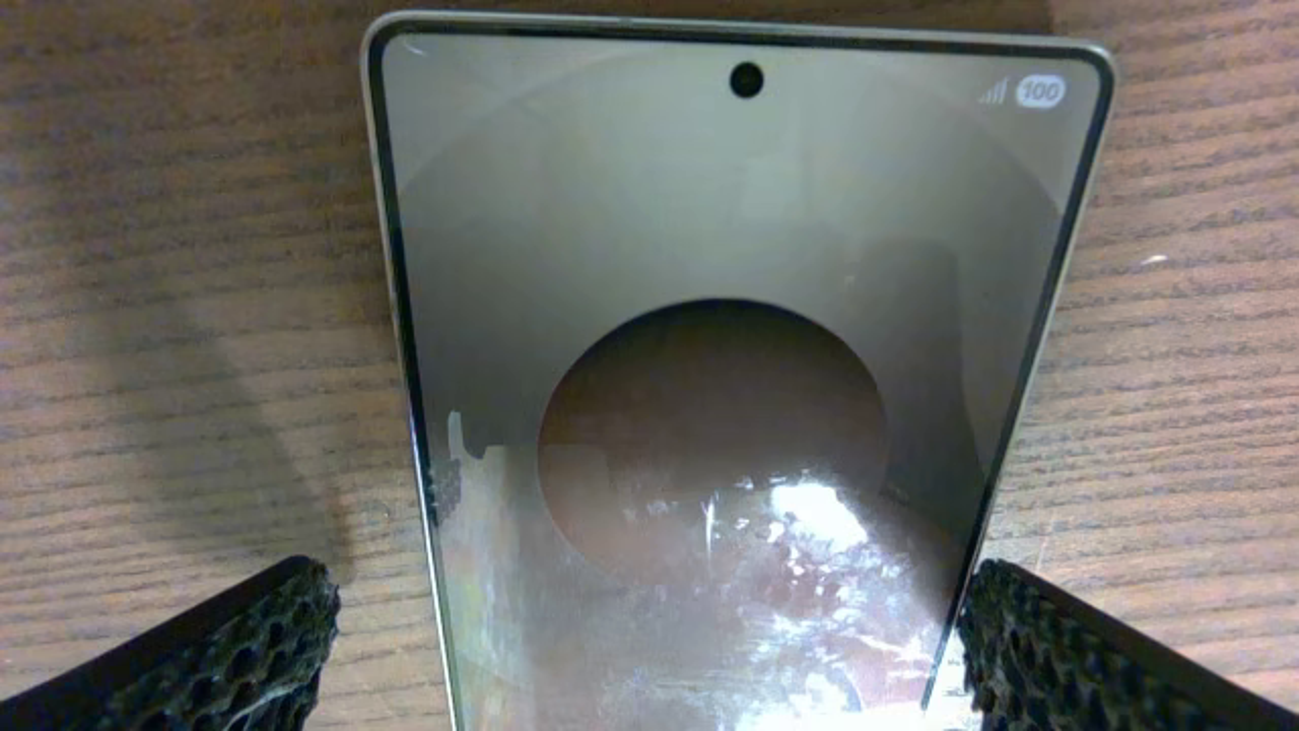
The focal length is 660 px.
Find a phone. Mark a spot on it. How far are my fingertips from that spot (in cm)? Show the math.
Where the fingertips would meet: at (647, 600), depth: about 9.5 cm
Phone: at (727, 220), depth: about 7.5 cm
Ahead = object depth - fingertip depth = 7.5 - 9.5 = -2.0 cm
Right of the fingertips: about 0.9 cm
Down from the fingertips: about -5.0 cm
Distance = sqrt(ahead^2 + right^2 + down^2) = sqrt((-2.0)^2 + 0.9^2 + (-5.0)^2) = 5.5 cm
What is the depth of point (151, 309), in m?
0.084
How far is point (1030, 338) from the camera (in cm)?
8.2
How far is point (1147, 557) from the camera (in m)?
0.110
